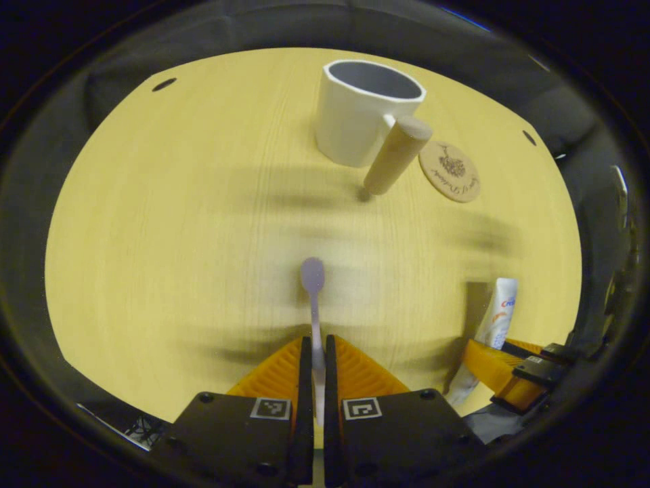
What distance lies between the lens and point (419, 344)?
18.0 cm

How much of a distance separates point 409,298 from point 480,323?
0.116 m

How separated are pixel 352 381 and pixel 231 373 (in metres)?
0.139

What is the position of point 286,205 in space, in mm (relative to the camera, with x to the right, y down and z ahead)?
(-36, -40, 193)

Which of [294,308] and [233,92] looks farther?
[233,92]

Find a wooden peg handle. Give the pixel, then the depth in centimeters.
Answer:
(397,158), 12.7 centimeters

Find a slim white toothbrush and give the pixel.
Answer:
(314,298)

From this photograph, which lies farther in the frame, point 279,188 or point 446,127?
point 446,127

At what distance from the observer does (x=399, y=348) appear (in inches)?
6.99

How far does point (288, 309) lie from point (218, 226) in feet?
0.354

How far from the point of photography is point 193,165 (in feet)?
0.630

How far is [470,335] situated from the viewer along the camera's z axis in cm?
18.8

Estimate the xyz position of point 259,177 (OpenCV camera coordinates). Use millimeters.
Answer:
(-64, -75, 196)

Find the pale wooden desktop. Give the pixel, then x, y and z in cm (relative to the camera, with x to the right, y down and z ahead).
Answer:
(162, 224), at (-16.8, -2.4, 17.6)

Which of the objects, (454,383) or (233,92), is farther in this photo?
(233,92)

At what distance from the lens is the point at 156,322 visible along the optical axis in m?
0.153

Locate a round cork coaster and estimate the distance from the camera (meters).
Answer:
[449,171], 0.219 meters

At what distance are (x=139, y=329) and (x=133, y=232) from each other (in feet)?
0.406

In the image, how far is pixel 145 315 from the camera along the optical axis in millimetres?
153

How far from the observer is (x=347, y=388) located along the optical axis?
0.076 m

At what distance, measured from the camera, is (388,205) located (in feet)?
0.672
